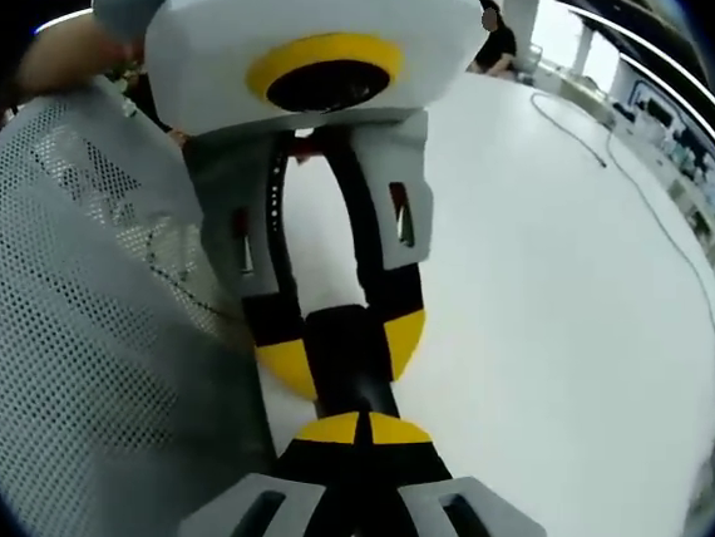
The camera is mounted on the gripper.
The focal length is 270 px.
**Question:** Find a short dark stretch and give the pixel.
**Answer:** (x=350, y=364)

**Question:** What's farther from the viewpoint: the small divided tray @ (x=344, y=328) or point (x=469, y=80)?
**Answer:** This image doesn't seem to have a small divided tray in it.

